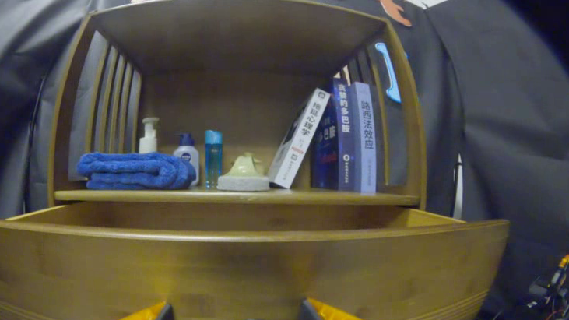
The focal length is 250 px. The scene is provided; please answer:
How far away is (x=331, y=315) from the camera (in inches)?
4.45

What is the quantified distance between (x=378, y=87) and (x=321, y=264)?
0.444m

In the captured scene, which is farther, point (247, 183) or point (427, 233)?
point (247, 183)

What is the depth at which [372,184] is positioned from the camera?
1.555ft

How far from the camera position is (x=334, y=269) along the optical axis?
0.144m

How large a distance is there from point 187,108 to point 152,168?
0.367 metres

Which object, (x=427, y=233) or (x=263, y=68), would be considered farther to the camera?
(x=263, y=68)

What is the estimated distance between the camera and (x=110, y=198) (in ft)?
0.864

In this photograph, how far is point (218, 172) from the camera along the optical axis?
0.557 meters

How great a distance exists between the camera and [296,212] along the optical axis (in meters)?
0.366

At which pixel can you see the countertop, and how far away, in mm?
[237,195], 301 mm

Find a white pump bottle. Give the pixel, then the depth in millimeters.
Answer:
[149,136], 535 millimeters

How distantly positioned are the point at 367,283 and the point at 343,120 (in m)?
0.412

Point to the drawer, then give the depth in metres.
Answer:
(230, 273), 0.130 metres

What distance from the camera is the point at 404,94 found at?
38.6cm

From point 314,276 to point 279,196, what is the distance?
17.9 centimetres

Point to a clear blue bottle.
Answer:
(213, 156)

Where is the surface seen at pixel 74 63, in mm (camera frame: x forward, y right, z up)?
(279, -313, 207)

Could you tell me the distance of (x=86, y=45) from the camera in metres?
0.305

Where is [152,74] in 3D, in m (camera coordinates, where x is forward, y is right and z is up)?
(0.628, -0.352, 0.302)

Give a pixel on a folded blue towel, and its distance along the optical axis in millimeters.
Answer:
[135, 170], 320 millimeters

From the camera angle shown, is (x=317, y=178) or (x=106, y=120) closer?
(x=106, y=120)
